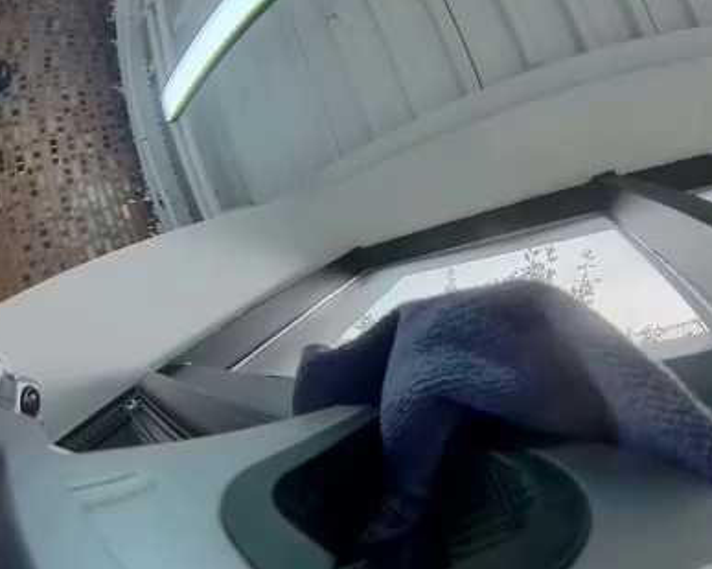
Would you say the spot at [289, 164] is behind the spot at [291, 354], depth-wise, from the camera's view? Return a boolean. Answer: true
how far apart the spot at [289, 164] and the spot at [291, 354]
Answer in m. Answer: 1.14 metres
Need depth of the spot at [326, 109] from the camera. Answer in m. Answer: 1.26 metres
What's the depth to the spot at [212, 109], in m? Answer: 1.69 metres
